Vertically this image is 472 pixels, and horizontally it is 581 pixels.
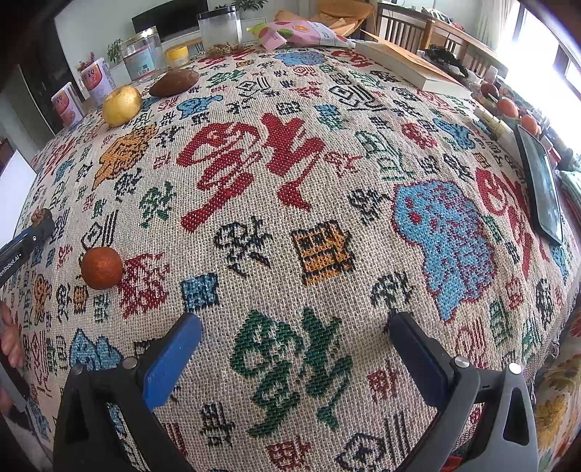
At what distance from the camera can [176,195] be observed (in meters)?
0.14

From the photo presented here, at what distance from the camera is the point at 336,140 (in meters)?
0.17

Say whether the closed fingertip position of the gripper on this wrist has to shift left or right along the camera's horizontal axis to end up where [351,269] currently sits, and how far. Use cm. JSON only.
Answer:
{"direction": "right", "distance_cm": 3.0}

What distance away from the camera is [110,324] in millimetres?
105

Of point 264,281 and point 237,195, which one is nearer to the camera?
point 264,281

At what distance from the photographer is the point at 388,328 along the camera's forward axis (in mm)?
105

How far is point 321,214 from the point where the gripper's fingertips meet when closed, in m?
0.06

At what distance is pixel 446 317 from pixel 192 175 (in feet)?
0.66

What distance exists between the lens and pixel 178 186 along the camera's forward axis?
5.83 inches

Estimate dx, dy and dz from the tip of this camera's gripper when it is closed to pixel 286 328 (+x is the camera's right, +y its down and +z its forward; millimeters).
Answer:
(-5, 3, -21)

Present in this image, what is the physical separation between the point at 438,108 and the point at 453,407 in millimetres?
319

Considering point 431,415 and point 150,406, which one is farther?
point 431,415

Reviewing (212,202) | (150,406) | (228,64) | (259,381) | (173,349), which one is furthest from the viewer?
(228,64)

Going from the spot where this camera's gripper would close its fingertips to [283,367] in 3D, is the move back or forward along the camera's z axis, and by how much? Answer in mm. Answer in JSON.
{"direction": "back", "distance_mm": 31}

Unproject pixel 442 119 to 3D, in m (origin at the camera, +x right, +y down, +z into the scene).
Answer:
(0.185, -0.163, 0.197)

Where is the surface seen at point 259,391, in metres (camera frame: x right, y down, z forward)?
(-0.017, 0.070, 0.094)

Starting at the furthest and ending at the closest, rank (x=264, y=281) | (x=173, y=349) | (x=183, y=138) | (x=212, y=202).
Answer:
(x=183, y=138) > (x=212, y=202) > (x=264, y=281) > (x=173, y=349)

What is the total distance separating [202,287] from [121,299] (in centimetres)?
6.3

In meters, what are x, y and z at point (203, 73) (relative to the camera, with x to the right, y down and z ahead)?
(-0.151, -0.294, 0.262)

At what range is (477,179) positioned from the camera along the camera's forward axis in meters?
0.15

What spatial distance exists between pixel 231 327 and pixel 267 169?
10.9 cm

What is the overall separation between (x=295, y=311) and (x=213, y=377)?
5.6 cm

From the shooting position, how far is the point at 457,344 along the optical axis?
0.321 feet

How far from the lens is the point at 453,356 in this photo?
95mm

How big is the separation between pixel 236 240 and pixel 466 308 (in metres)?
0.15

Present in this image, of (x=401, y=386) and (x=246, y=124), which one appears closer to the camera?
(x=401, y=386)

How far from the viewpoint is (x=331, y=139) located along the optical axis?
16.5 cm
